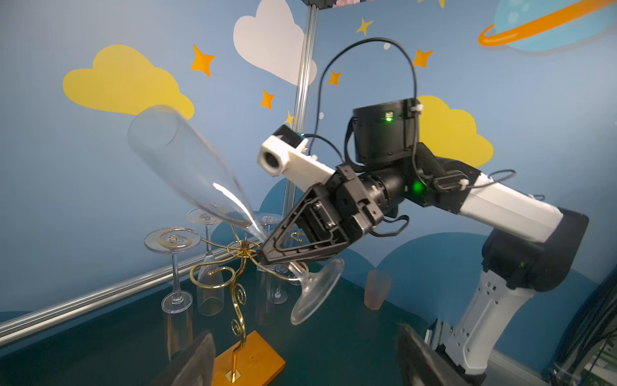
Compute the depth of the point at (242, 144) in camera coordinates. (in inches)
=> 29.3 inches
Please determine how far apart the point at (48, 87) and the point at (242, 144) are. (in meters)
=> 0.431 meters
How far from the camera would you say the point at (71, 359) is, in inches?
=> 17.9 inches
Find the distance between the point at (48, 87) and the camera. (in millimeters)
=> 388 millimeters
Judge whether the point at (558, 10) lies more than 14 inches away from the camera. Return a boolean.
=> True
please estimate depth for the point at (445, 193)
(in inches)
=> 10.1 inches
